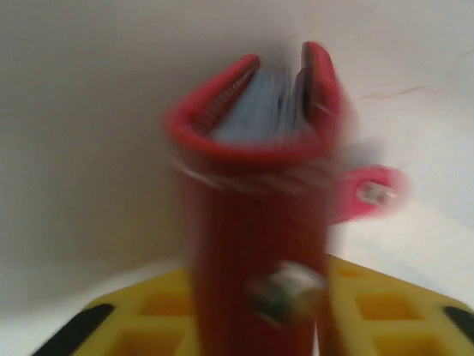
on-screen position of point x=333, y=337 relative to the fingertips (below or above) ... below
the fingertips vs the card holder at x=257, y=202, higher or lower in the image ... lower
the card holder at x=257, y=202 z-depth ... 70 millimeters
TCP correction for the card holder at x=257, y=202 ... left: 4 millimeters, up: 31 millimeters
